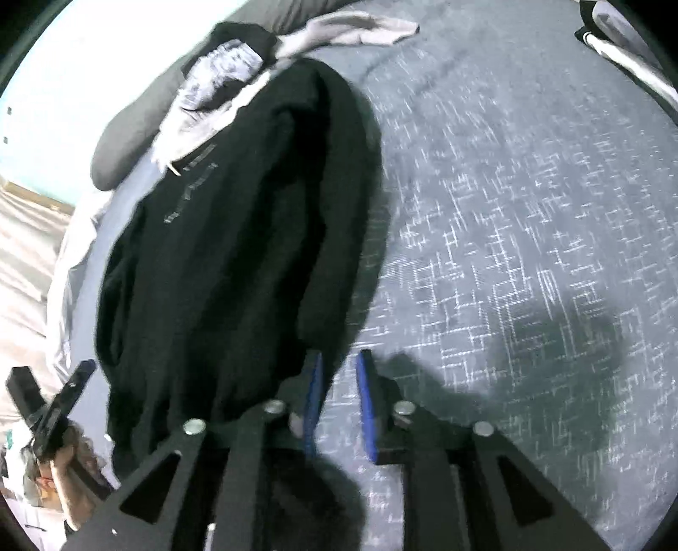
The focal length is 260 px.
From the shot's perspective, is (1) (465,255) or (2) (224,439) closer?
(2) (224,439)

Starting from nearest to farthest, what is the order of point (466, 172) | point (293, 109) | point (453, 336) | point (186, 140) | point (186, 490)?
1. point (186, 490)
2. point (453, 336)
3. point (466, 172)
4. point (293, 109)
5. point (186, 140)

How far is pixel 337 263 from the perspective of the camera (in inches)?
6.25

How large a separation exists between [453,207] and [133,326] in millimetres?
413

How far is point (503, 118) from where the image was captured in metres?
0.142

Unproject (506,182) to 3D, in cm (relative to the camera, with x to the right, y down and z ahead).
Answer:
(11.0, -7.1, 13.3)

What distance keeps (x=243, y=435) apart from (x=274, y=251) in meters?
0.118

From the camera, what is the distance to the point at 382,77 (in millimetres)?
217

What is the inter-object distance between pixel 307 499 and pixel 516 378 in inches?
5.41

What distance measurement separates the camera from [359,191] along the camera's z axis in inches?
6.62

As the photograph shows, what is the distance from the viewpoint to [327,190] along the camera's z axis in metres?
0.176

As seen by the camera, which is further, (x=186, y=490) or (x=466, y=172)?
(x=466, y=172)

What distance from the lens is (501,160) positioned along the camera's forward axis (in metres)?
0.138

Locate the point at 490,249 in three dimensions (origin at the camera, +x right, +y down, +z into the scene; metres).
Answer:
(0.087, -0.024, 0.129)

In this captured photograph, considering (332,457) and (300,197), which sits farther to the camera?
(300,197)

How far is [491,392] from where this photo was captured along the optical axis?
4.12 inches

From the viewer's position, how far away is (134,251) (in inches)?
13.67

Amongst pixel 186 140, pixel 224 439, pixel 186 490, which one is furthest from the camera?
pixel 186 140

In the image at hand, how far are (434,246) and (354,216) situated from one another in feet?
0.181

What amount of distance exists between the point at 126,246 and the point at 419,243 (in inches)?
19.26

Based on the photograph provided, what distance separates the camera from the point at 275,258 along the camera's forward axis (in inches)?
6.24

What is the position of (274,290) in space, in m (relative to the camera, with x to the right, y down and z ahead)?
(-0.038, -0.001, 0.151)

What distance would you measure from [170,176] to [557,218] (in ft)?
1.806
